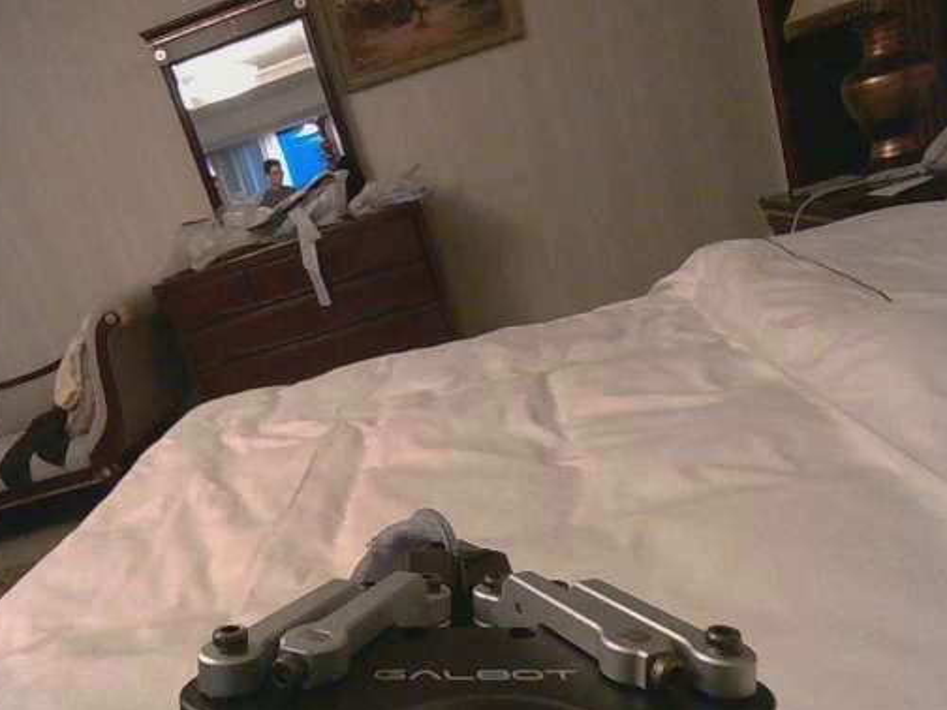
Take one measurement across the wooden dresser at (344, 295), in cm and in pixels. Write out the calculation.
True size ≈ 114.0 cm
Endpoints: (180, 346), (436, 268)
Apparent size = √((436 - 180)² + (346 - 268)²) = 268 px
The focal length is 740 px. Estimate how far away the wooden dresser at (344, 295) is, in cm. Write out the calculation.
Depth = focal length · true size / apparent size = 740 · 114.0 / 268 = 314.8 cm
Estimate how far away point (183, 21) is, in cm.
317.7
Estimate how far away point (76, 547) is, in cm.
106.0
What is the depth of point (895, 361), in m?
0.702
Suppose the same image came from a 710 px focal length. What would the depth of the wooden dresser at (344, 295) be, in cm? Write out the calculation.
Depth = focal length · true size / apparent size = 710 · 114.0 / 268 = 302.0 cm
